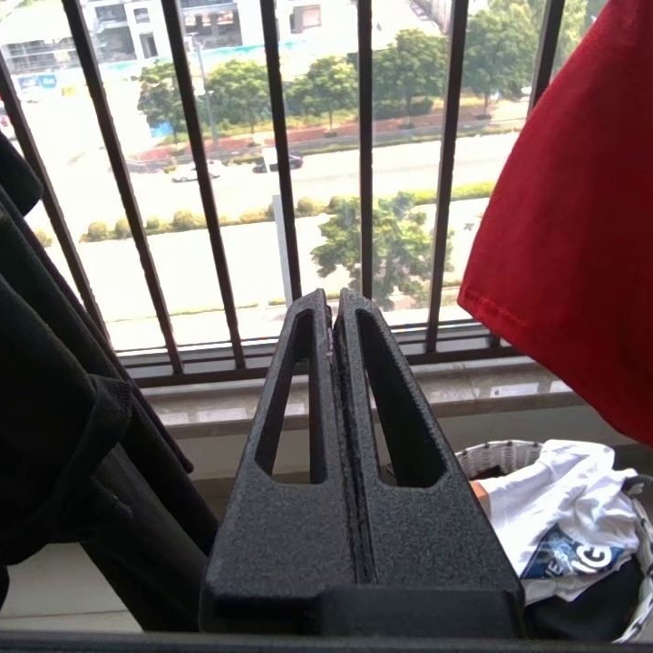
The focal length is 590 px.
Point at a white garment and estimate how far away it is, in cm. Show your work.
Pixel: (562, 515)
Edge pixels: (541, 448), (598, 579)
Apparent span = √((598 − 541)² + (579 − 448)²) = 143 px
Actual span ≈ 21.3 cm
Depth = focal length × actual span ÷ apparent span = 590 × 21.3 ÷ 143 = 87.9 cm
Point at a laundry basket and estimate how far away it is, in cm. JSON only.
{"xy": [510, 454], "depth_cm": 102.2}
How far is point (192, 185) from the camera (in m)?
1.007
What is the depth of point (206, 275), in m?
1.133
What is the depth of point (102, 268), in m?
1.130
